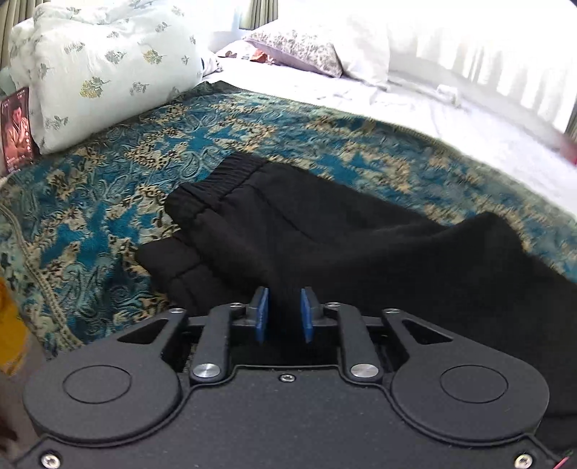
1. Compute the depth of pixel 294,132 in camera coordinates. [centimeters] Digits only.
43.3
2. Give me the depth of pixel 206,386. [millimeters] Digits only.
54
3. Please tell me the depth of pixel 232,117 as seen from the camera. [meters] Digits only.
0.463
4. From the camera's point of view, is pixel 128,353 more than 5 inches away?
no
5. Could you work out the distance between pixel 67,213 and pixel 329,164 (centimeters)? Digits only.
35.3
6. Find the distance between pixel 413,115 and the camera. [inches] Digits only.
25.7
